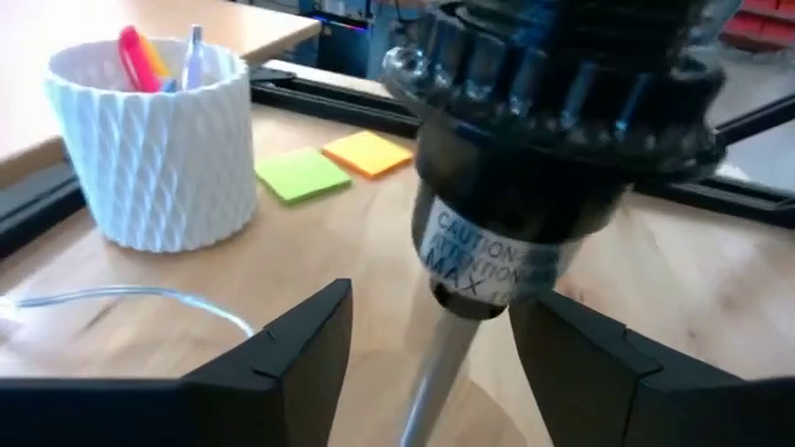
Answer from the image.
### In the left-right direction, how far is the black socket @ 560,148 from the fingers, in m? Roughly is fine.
Something like 0.01 meters to the right.

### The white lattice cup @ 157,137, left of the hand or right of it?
Left!

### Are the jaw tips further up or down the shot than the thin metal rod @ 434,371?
The jaw tips are further up in the shot.

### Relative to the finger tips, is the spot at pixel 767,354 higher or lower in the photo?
The spot at pixel 767,354 is lower in the photo.

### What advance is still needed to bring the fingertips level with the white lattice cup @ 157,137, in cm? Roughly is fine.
Approximately 14 centimeters.

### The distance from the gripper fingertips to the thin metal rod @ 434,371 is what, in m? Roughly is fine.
About 0.02 meters from the thin metal rod @ 434,371.

